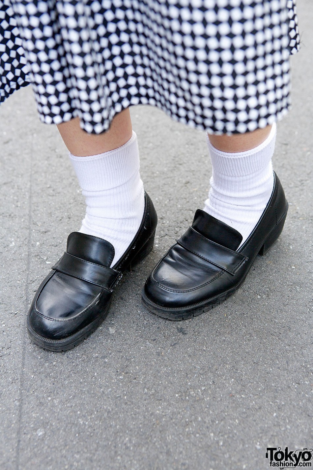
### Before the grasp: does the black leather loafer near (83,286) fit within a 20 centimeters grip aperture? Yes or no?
yes

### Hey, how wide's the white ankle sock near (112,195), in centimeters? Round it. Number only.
7

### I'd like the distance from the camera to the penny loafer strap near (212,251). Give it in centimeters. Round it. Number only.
77

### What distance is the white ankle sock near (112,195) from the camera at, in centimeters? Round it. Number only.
77

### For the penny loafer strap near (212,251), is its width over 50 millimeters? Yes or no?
no

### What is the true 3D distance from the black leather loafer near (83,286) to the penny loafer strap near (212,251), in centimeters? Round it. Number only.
16

